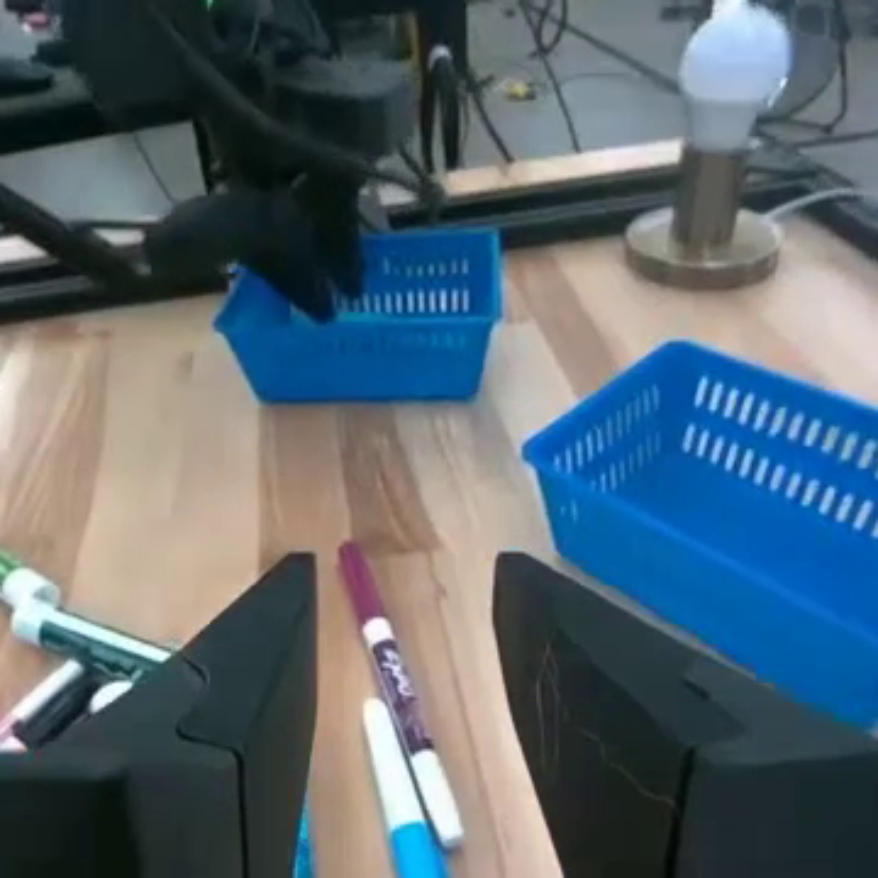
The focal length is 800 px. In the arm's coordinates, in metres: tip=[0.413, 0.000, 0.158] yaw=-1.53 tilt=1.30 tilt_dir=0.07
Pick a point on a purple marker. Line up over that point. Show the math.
Purple marker: at (379, 657)
Where the gripper would land: below the image
Error right in the image ≈ -0.006 m
Error up in the image ≈ 0.118 m
Image right, in the arm's axes = (cos(yaw), sin(yaw)) = (cos(-1.53), sin(-1.53)) = (0.041, -0.999)
Image up, in the arm's axes = (-sin(yaw), cos(yaw)) = (0.999, 0.041)
Move = error right × image right + error up × image up = -0.006 × (0.041, -0.999) + 0.118 × (0.999, 0.041) = (0.118, 0.011) m
Goal = tip + move = (0.413, 0.000) + (0.118, 0.011) = (0.531, 0.011) m
Distance to move = √(0.118² + 0.011²) = 0.119 m
Lined up to begin with (within 0.02 m)? 0.119 ≥ 0.02, so no
